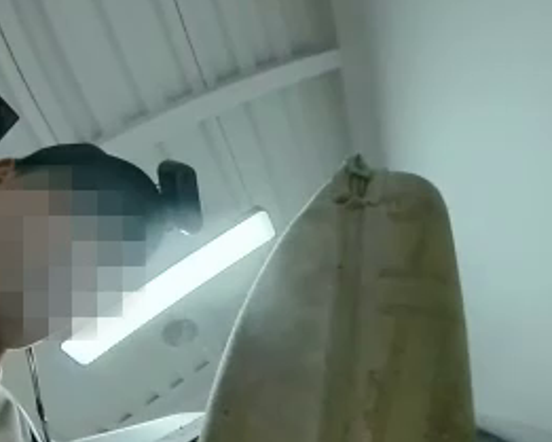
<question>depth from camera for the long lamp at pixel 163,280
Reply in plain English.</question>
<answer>Its depth is about 1.48 m.</answer>
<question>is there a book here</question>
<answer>no</answer>
